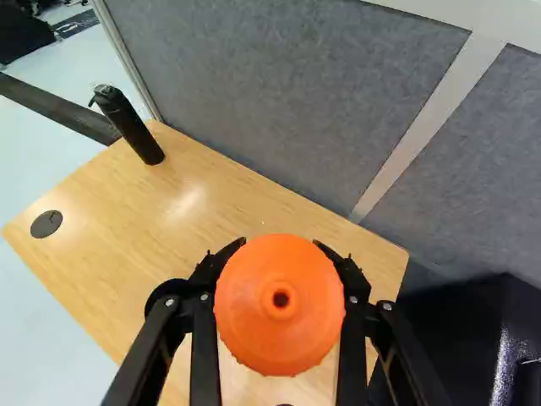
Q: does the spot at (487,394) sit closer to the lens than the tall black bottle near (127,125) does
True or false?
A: true
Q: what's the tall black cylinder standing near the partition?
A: a black bottle
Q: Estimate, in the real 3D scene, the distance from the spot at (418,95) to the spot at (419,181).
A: 18.2 centimeters
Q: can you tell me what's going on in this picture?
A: a black gripper is holding a round orange object with a hole in its middle over a light wooden desk, with a black bottle near a grey partition.
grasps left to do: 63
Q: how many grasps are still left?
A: there are 63 grasps left.
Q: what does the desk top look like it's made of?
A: it looks like light wood or a wood-look laminate.
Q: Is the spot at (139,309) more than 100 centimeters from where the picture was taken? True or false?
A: false
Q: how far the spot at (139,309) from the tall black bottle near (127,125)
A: 49.6 centimeters
